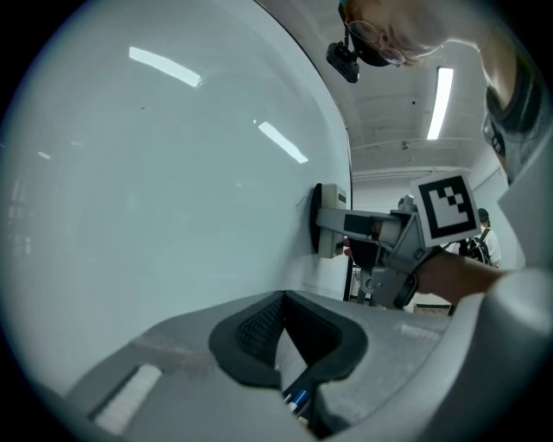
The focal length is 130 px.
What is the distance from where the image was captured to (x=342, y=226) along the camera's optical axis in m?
0.151

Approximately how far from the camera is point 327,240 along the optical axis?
18.5 cm

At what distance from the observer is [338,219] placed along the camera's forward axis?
0.512ft

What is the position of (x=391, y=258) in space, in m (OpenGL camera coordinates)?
(0.124, -0.037, -0.112)

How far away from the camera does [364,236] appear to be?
0.442ft

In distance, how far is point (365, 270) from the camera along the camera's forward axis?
173 mm

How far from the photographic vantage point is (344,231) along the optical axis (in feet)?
0.492

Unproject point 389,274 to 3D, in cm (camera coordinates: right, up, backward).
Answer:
(13.4, -6.0, -12.1)

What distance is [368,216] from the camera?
133 mm

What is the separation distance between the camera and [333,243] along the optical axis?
0.180 meters

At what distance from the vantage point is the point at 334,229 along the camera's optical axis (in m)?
0.159

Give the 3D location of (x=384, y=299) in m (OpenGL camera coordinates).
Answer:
(0.136, -0.096, -0.123)
